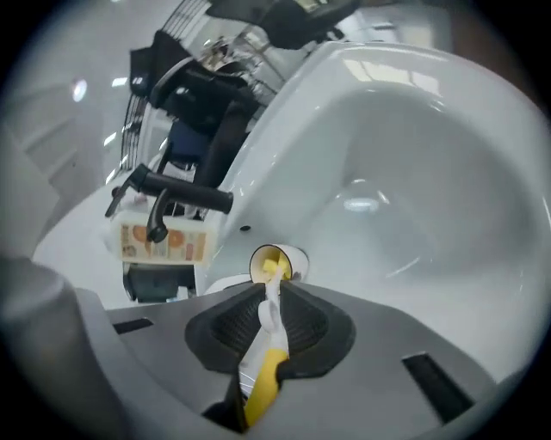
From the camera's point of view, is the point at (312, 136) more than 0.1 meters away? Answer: yes
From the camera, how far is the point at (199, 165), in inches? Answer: Estimated at 28.1 inches.
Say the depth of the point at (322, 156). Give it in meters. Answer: 0.164 meters, roughly.
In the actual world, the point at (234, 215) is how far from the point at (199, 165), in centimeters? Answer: It comes to 70.1 centimeters.
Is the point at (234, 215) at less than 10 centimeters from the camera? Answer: no
